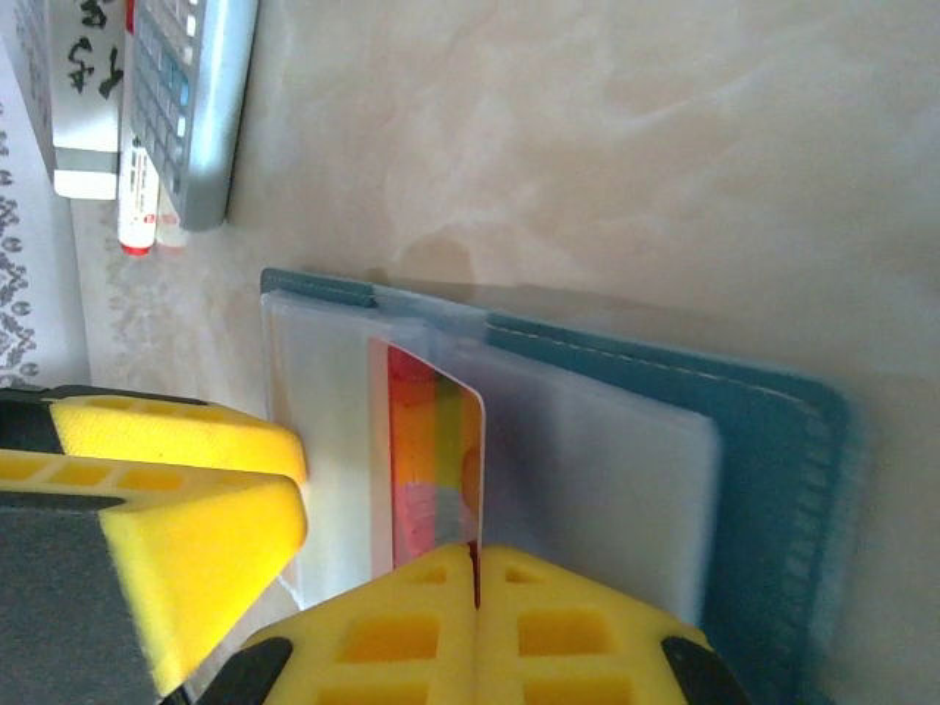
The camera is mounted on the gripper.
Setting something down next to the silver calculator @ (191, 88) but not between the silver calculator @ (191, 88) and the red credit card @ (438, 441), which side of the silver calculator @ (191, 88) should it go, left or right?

left

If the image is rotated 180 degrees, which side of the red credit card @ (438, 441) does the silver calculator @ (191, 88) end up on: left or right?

right

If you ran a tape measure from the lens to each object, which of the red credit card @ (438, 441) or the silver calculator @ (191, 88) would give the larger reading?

the silver calculator

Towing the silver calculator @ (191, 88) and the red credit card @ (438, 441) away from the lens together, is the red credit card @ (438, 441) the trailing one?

yes

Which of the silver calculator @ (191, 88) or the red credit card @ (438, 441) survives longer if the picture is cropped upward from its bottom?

the silver calculator

